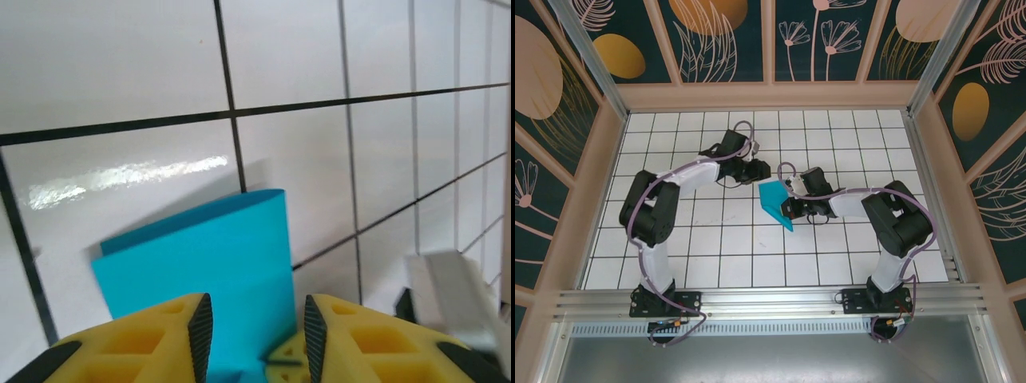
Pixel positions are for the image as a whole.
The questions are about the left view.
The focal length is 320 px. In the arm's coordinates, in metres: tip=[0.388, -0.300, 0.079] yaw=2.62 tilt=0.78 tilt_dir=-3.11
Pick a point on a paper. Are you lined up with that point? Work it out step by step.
Paper: pixel (208, 255)
Going straight down, the gripper lands at: (169, 262)
Gap right in the image ≈ 0.020 m
Gap up in the image ≈ 0.000 m
Image right, in the arm's axes = (cos(yaw), sin(yaw)) = (cos(2.62), sin(2.62)) = (-0.867, 0.498)
Image up, in the arm's axes = (-sin(yaw), cos(yaw)) = (-0.498, -0.867)
Move = gap right × image right + gap up × image up = 0.020 × (-0.867, 0.498) + 0.000 × (-0.498, -0.867) = (-0.017, 0.010) m
Target = tip + move = (0.388, -0.300) + (-0.017, 0.010) = (0.371, -0.290) m
Distance to move = √((-0.017)² + 0.010²) = 0.01972 m
Lined up (within 0.02 m)? 0.01972 < 0.02, so yes
